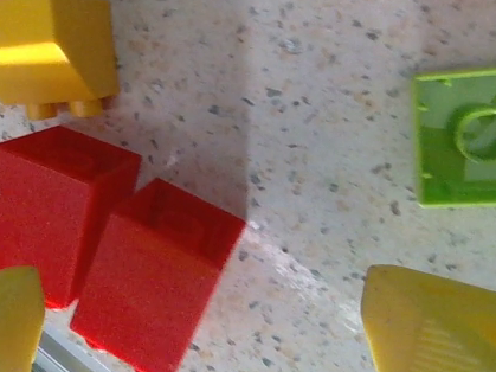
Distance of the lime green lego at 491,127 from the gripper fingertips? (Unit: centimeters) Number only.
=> 7.5
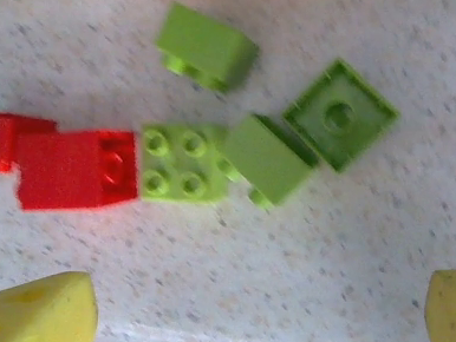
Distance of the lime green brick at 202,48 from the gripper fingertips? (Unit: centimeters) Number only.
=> 10.4
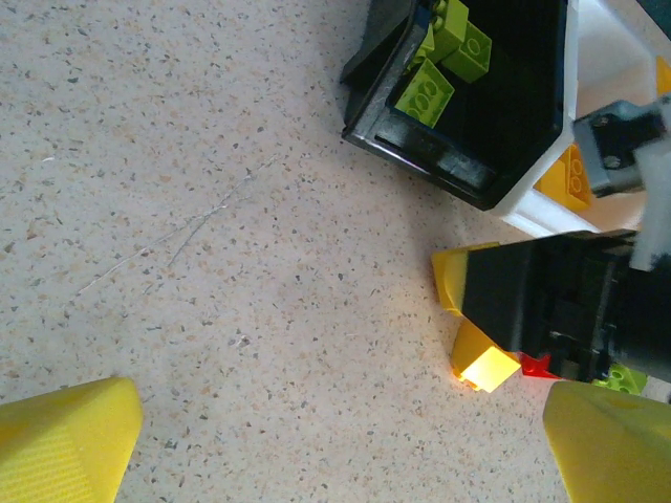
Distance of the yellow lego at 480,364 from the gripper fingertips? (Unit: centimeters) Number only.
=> 19.4
